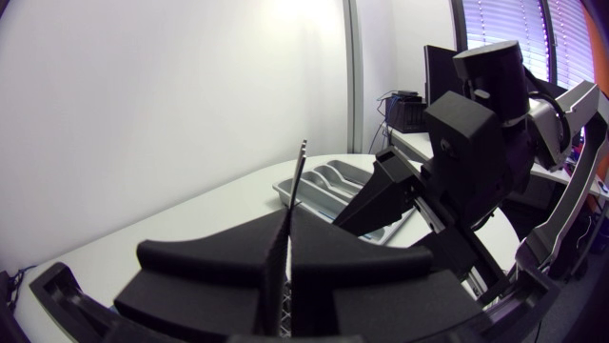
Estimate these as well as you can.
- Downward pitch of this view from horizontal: 26 degrees
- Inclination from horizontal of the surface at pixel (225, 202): 0 degrees
